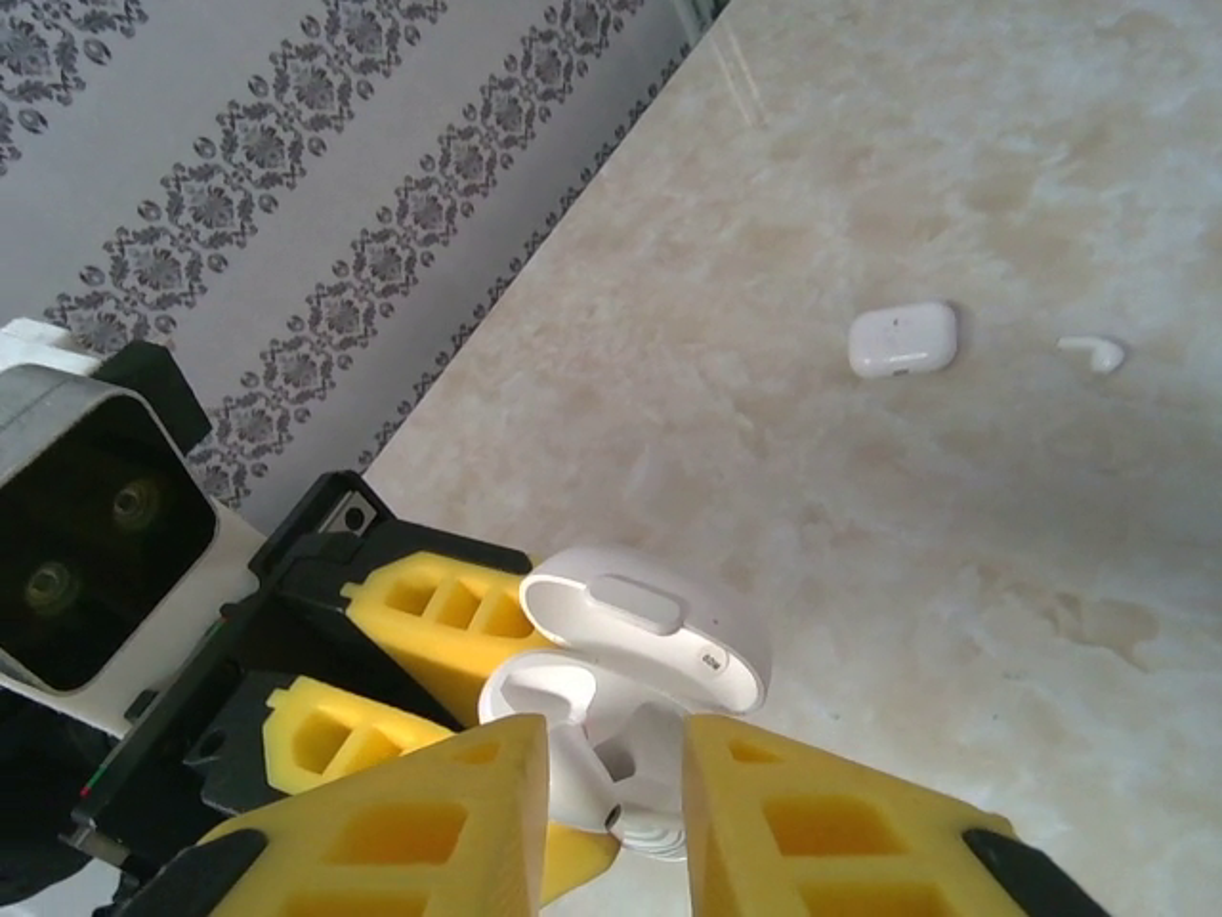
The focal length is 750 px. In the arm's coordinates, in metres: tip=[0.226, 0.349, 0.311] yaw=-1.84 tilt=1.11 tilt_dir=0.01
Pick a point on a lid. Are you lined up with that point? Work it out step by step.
Lid: pixel (676, 631)
Spot straight below the gripper: (958, 895)
Error right in the picture ~ 0.001 m
Error up in the picture ~ 0.021 m
Picture right, in the arm's axes = (cos(yaw), sin(yaw)) = (cos(-1.84), sin(-1.84)) = (-0.266, -0.964)
Picture up, in the arm's axes = (-sin(yaw), cos(yaw)) = (0.964, -0.266)
Move = error right * picture right + error up * picture up = 0.001 * (-0.266, -0.964) + 0.021 * (0.964, -0.266) = (0.020, -0.007) m
New position = tip + move = (0.226, 0.349) + (0.020, -0.007) = (0.246, 0.342) m
Distance to move = sqrt(0.020**2 + (-0.007)**2) = 0.021 m
Lined up (within 0.02 m)? 0.021 >= 0.02, so no
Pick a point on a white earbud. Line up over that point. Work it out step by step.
White earbud: pixel (1104, 352)
Spot straight below the gripper: (958, 895)
Error right in the picture ~ 0.132 m
Error up in the picture ~ 0.239 m
Picture right, in the arm's axes = (cos(yaw), sin(yaw)) = (cos(-1.84), sin(-1.84)) = (-0.266, -0.964)
Picture up, in the arm's axes = (-sin(yaw), cos(yaw)) = (0.964, -0.266)
Move = error right * picture right + error up * picture up = 0.132 * (-0.266, -0.964) + 0.239 * (0.964, -0.266) = (0.195, -0.191) m
New position = tip + move = (0.226, 0.349) + (0.195, -0.191) = (0.421, 0.158) m
Distance to move = sqrt(0.195**2 + (-0.191)**2) = 0.273 m
Lined up before the move (within 0.02 m)? 0.273 >= 0.02, so no
